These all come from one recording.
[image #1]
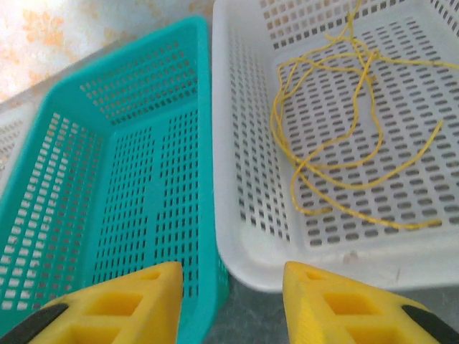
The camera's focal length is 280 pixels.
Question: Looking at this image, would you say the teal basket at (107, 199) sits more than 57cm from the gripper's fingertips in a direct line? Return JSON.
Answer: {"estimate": false}

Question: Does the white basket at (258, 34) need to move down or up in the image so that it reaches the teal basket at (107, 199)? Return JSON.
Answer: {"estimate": "down"}

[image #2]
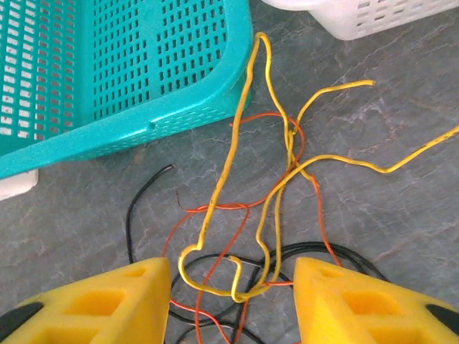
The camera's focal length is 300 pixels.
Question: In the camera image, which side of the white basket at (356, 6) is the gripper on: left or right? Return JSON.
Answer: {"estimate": "left"}

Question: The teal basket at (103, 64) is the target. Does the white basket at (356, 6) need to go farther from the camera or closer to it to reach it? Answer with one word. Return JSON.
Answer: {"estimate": "farther"}

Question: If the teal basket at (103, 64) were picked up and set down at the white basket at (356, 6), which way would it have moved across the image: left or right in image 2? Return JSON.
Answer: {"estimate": "right"}

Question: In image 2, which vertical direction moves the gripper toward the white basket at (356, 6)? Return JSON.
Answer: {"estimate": "up"}

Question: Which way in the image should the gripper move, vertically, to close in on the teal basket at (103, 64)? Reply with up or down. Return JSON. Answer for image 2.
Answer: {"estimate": "up"}

